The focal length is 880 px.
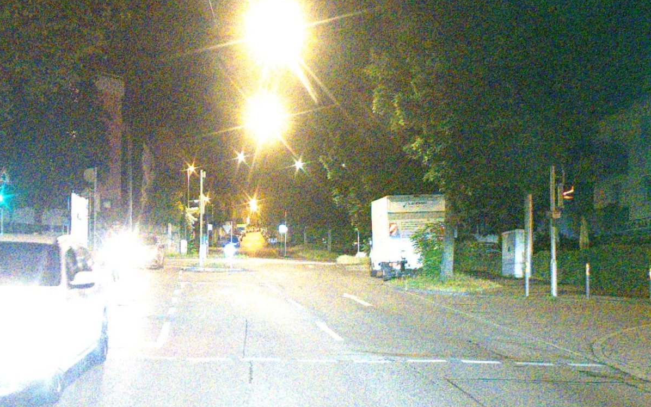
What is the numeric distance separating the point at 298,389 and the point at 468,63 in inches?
717

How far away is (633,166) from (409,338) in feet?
111

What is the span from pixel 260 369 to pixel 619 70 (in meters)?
21.8

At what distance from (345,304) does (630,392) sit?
1208 centimetres

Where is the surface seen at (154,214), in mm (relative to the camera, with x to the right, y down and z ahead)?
(-13963, 851, 71303)

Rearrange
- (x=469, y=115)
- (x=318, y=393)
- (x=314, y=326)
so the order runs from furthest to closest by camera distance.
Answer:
(x=469, y=115) > (x=314, y=326) > (x=318, y=393)

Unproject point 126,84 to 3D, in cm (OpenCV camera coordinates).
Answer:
(-1664, -954, 7304)

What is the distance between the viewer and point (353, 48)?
44.1 m

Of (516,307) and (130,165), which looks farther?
(130,165)

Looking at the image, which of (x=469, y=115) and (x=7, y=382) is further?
(x=469, y=115)

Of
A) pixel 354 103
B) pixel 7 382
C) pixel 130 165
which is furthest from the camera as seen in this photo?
pixel 130 165

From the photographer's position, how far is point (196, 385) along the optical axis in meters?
9.26

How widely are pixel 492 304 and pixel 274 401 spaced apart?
1405cm

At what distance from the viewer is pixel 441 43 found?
27010 millimetres

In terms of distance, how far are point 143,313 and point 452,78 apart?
41.1 ft

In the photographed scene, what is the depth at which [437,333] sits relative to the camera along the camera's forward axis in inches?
596

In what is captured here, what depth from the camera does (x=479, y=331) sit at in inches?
609

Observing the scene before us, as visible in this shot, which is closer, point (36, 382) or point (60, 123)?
point (36, 382)

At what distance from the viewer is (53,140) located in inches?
1874

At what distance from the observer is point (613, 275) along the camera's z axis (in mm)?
28194

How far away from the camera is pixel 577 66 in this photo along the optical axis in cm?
2765

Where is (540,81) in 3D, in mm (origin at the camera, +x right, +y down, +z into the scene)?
(6289, -3398, 26312)

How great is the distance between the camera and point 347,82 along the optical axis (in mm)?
43885
